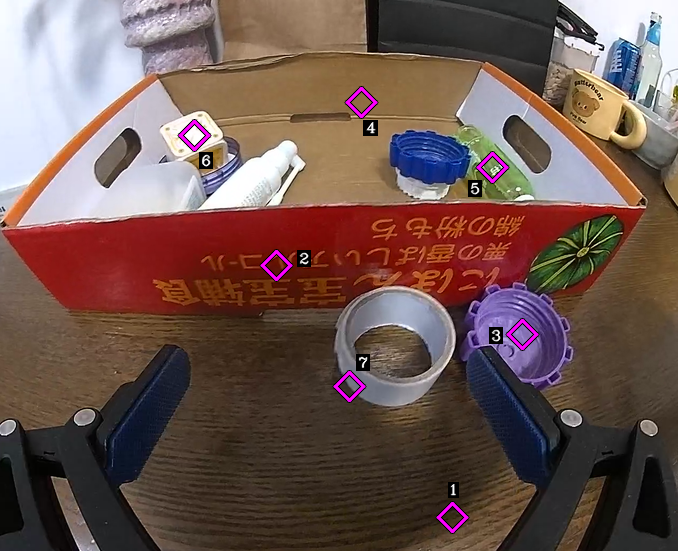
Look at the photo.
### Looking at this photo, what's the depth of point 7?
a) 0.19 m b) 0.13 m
b

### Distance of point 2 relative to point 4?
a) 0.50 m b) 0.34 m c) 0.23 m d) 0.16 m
c

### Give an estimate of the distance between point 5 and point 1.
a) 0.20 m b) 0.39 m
a

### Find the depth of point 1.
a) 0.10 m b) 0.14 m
a

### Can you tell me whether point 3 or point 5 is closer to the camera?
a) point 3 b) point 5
a

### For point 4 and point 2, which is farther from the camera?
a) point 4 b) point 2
a

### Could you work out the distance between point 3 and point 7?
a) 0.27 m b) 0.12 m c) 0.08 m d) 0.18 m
c

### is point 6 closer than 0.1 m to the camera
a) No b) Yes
a

